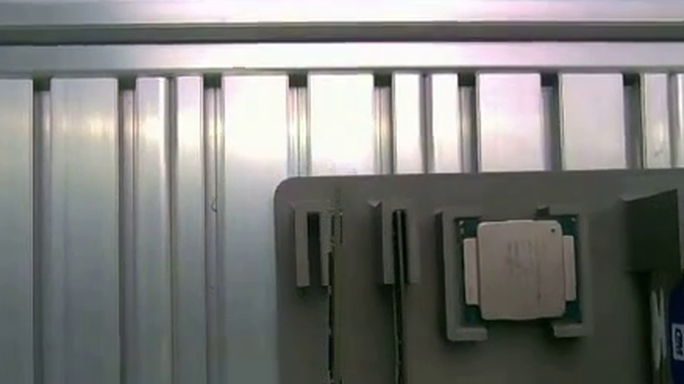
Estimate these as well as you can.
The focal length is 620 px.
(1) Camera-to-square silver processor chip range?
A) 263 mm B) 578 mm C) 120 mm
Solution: A) 263 mm
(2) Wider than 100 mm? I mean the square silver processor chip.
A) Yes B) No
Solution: B) No
